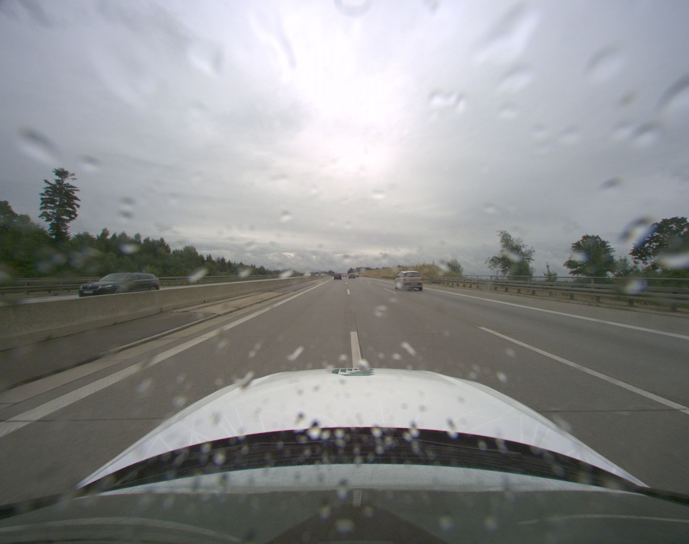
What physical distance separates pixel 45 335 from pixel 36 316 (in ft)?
1.51

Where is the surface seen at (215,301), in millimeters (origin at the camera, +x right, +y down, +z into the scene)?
(-7082, 1617, 13669)

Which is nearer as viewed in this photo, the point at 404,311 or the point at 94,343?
the point at 94,343

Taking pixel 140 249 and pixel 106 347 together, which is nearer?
pixel 106 347

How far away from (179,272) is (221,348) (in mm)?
74190

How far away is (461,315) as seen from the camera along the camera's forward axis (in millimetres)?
9097

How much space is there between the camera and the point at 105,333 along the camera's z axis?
22.2 ft

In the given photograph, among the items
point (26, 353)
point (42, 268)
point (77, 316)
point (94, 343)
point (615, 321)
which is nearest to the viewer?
point (26, 353)

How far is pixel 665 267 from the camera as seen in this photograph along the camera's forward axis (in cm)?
3739

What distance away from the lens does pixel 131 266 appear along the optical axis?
53602mm

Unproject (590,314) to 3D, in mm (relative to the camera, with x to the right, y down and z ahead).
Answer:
(8264, 1496, 8839)

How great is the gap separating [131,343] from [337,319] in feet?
17.3

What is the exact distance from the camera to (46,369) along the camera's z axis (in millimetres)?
4306

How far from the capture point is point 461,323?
7.59 m

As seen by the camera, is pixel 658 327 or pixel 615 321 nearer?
pixel 658 327

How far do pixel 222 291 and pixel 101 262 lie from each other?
176 feet

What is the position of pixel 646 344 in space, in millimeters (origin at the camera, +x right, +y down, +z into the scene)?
(6010, 1474, 5218)

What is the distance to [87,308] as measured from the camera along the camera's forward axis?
274 inches

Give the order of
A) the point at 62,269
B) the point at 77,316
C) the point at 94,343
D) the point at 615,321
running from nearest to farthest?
the point at 94,343, the point at 77,316, the point at 615,321, the point at 62,269

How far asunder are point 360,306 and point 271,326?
522 cm

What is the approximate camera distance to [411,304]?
12.3 metres

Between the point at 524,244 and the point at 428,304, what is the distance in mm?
67843

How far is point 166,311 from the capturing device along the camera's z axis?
9875 millimetres
